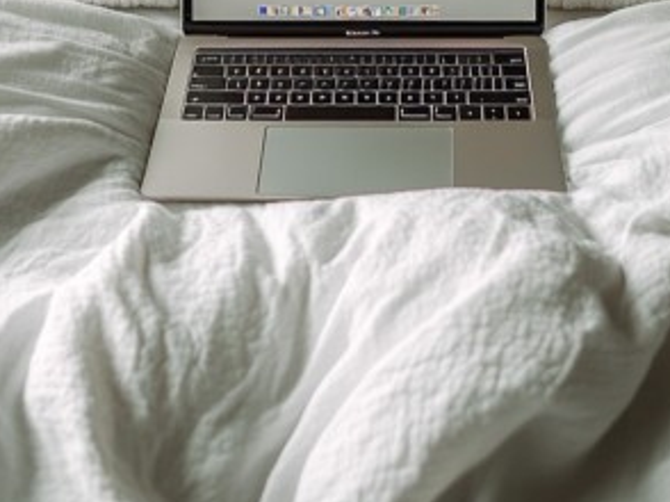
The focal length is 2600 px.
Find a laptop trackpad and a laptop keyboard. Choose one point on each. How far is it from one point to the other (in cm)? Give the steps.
Laptop trackpad: at (354, 160), depth ~ 197.1 cm
Laptop keyboard: at (361, 87), depth ~ 206.2 cm
Offset in the image plane ~ 5.0 cm
Depth offset = 206.2 - 197.1 = 9.1 cm
Total distance = sqrt(offset in the image plane**2 + depth offset**2) = sqrt(5.0**2 + 9.1**2) = 10.4 cm
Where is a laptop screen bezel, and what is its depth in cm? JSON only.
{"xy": [395, 26], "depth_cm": 212.3}
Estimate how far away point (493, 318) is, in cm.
160.8
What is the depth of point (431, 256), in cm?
167.9
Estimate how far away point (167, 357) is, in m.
1.64
